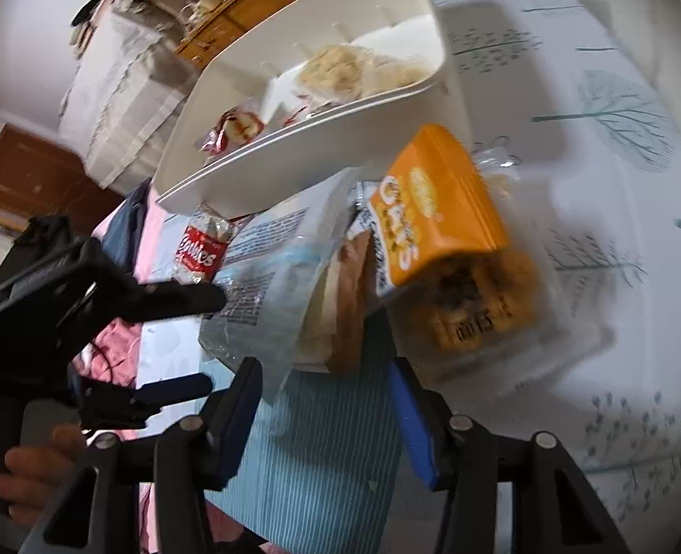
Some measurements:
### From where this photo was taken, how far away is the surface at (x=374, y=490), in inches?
Around 6.5 inches

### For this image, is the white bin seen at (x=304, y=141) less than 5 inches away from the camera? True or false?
False

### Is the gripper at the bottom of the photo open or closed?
Open

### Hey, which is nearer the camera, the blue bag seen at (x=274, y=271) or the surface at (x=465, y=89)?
The blue bag seen at (x=274, y=271)

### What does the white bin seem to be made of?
Plastic

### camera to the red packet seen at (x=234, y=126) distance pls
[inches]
Around 10.8 inches

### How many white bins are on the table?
One

